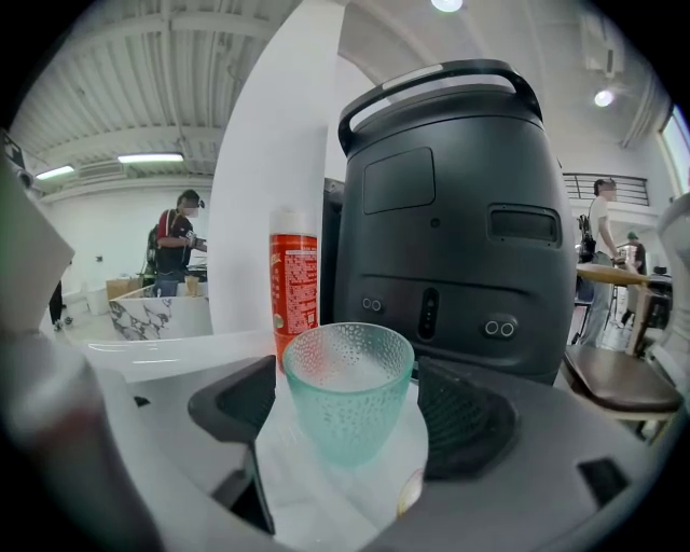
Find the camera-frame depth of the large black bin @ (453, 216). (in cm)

approximately 23.3 centimetres

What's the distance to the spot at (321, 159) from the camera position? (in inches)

approximately 14.0 inches

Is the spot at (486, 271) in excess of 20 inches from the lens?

no

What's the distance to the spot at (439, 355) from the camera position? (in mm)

approximately 252 millimetres

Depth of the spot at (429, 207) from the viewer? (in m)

approximately 0.257 metres

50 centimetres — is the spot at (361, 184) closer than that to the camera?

yes

